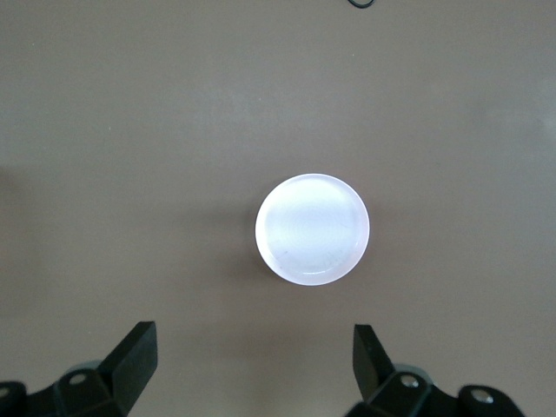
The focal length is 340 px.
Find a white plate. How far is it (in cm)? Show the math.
Pixel: (314, 225)
Opposite edges: (272, 269), (352, 189)
Span in the image = √((352 − 272)² + (269 − 189)²) = 113 px
Real span ≈ 18.4 cm
Distance = focal length × real span ÷ span in the image = 340 × 18.4 ÷ 113 = 55.4 cm
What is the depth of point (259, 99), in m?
0.529
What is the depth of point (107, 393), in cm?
9.7
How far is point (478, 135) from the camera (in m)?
0.548
